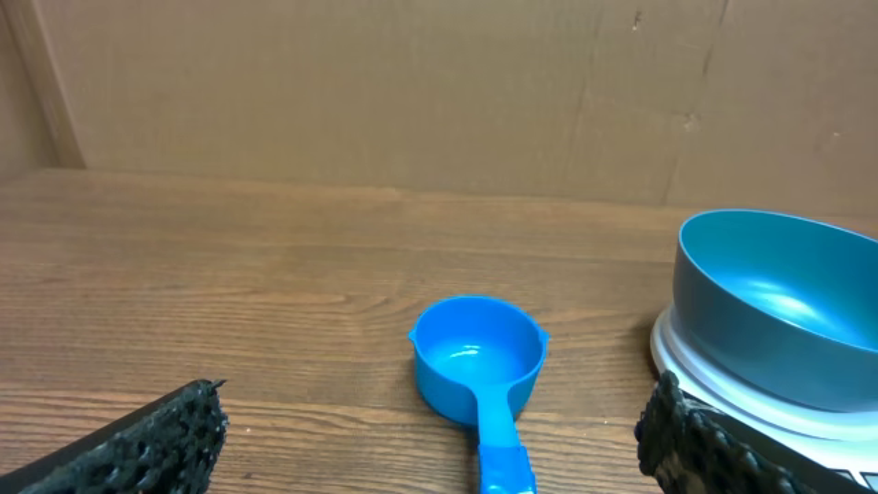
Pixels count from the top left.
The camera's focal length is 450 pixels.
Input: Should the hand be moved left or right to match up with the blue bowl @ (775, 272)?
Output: right
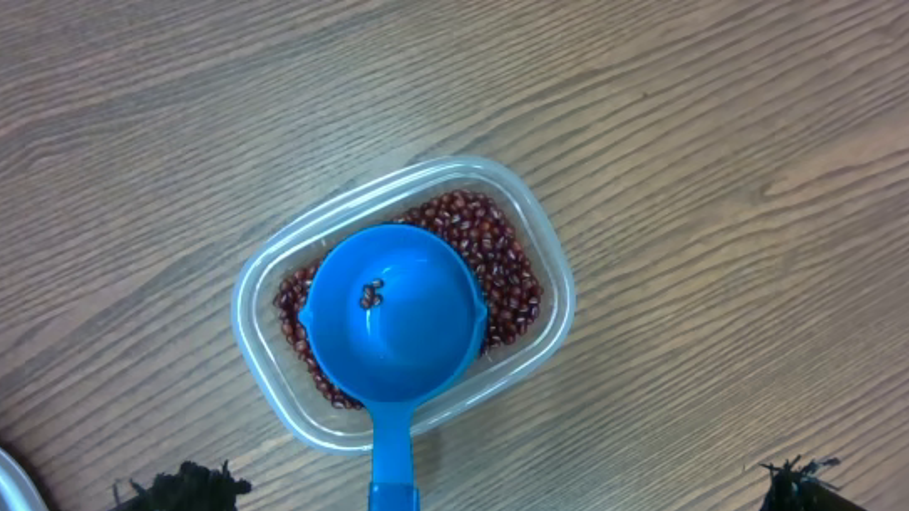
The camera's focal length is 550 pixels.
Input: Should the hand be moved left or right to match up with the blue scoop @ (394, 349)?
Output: left
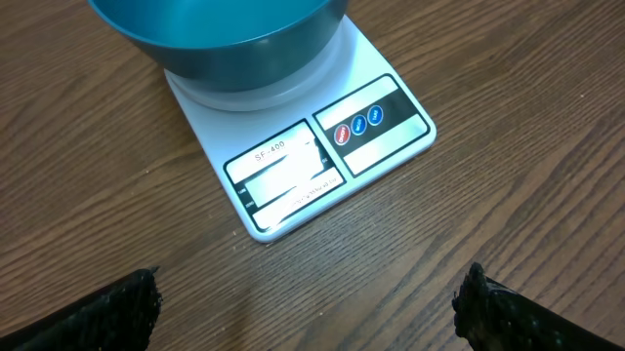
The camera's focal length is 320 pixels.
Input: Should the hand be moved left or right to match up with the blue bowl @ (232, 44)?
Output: left
